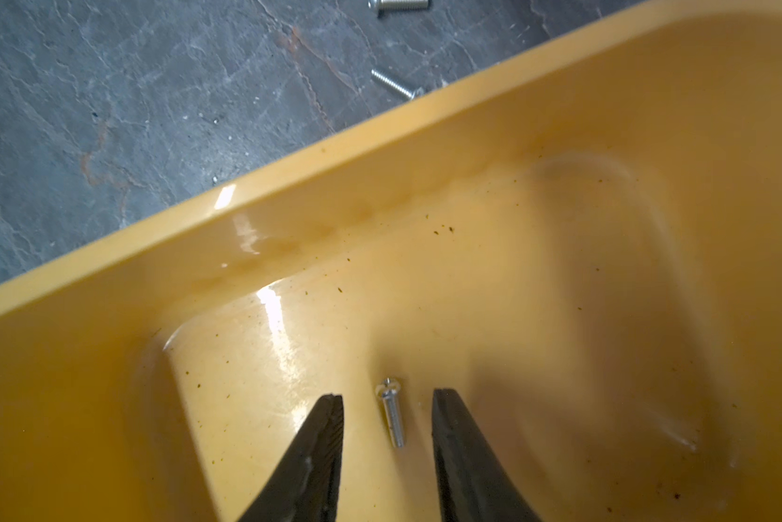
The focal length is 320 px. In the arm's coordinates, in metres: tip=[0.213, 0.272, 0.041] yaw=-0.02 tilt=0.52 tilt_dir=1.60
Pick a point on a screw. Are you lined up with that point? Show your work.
Screw: at (387, 391)
Going straight down, the gripper lands at: (392, 381)
Offset right in the image ≈ -0.002 m
Offset up in the image ≈ -0.003 m
Image right, in the arm's axes = (cos(yaw), sin(yaw)) = (cos(-0.02), sin(-0.02)) = (1.000, -0.020)
Image up, in the arm's axes = (-sin(yaw), cos(yaw)) = (0.020, 1.000)
Move = offset right × image right + offset up × image up = -0.002 × (1.000, -0.020) + (-0.003) × (0.020, 1.000) = (-0.002, -0.003) m
Target = tip + move = (0.213, 0.272) + (-0.002, -0.003) = (0.211, 0.269) m
Distance to move = √((-0.002)² + (-0.003)²) = 0.004 m
Lined up (within 0.02 m)? 0.004 < 0.02, so yes
